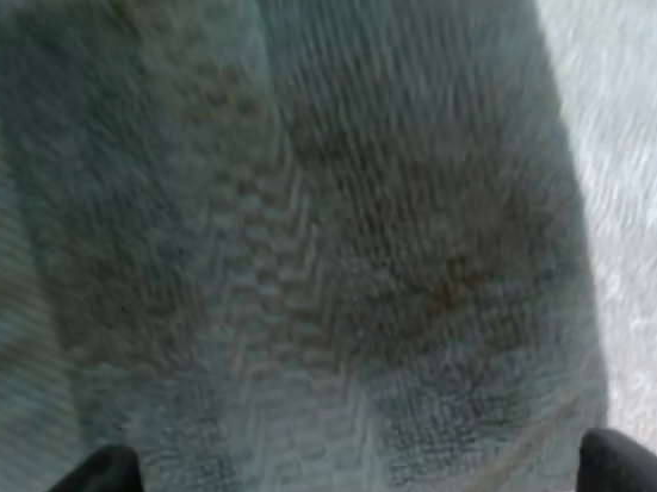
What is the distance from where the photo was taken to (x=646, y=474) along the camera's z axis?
0.079m

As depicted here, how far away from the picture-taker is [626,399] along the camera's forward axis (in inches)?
7.78

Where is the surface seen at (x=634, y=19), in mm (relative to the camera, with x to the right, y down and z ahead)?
(69, -51, 166)

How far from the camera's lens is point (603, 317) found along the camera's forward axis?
7.35 inches

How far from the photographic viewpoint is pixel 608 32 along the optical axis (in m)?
0.165

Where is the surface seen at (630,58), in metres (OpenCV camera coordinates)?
(0.068, -0.042, 0.167)

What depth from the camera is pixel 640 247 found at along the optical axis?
0.591ft

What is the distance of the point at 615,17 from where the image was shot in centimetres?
16.5

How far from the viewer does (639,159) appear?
17.4cm

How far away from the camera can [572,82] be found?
0.540 feet

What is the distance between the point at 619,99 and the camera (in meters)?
0.169

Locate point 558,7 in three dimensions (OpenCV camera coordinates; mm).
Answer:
(50, -51, 160)
